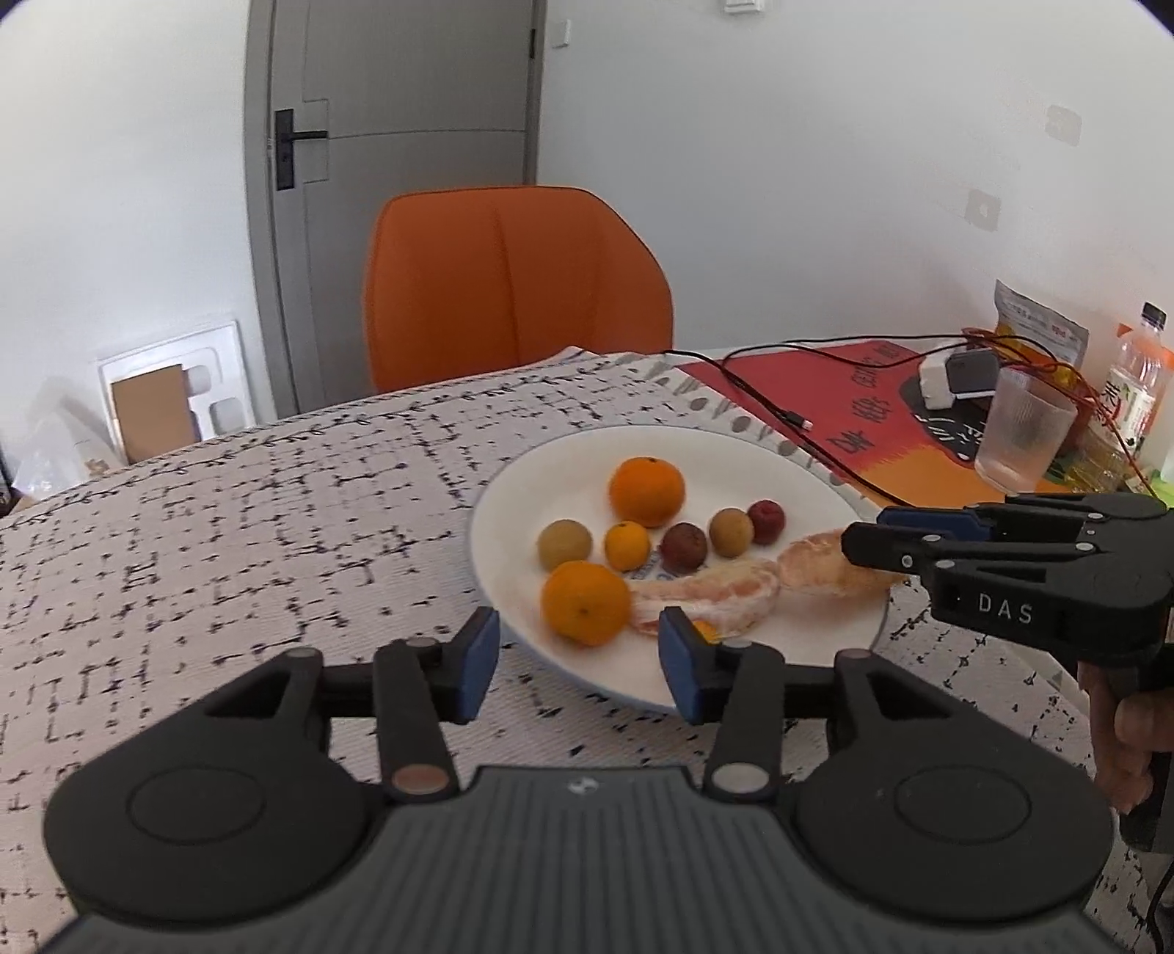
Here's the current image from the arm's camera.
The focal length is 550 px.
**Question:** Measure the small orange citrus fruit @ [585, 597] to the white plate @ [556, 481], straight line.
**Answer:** 101 millimeters.

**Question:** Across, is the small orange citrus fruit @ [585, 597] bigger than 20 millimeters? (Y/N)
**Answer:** Y.

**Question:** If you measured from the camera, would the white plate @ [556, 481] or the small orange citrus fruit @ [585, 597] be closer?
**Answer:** The small orange citrus fruit.

